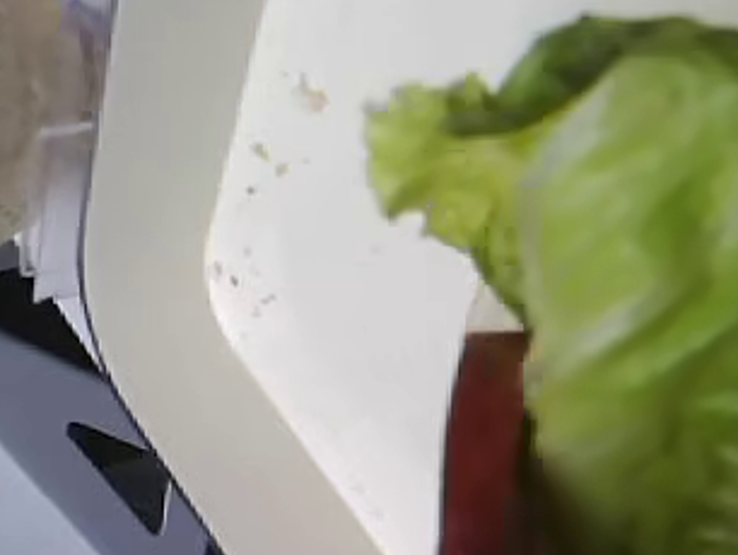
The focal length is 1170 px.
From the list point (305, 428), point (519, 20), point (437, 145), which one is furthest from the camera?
point (305, 428)

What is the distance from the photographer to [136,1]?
0.207 meters

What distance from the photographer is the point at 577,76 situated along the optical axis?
0.393ft

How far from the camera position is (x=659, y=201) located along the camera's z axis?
107 mm

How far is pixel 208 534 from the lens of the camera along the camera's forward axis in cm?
23.7

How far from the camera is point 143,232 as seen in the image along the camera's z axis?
0.247 m

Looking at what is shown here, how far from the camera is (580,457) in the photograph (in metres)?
0.118

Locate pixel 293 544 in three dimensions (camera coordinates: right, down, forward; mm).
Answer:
(-15, 53, 235)

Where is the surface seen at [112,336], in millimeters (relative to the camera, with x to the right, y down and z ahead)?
(-54, 13, 254)

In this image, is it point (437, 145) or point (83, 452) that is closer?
point (437, 145)

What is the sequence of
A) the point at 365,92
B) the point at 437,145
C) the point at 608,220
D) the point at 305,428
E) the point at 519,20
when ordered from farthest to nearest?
the point at 305,428 > the point at 365,92 > the point at 519,20 > the point at 437,145 > the point at 608,220

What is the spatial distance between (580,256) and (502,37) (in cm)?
6.4

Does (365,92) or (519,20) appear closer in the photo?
(519,20)

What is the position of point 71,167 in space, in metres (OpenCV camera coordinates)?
(-0.058, -0.021, 0.241)

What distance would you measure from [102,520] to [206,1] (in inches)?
11.06

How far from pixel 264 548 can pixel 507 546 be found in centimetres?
12.8

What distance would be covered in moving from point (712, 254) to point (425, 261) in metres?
0.094

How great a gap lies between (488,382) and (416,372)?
8.3 centimetres

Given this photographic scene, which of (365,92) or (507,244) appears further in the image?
(365,92)

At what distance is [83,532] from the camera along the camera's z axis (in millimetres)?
440

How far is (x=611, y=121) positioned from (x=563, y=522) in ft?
0.143

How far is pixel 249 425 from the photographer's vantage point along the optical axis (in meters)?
0.250

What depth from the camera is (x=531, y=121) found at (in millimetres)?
125
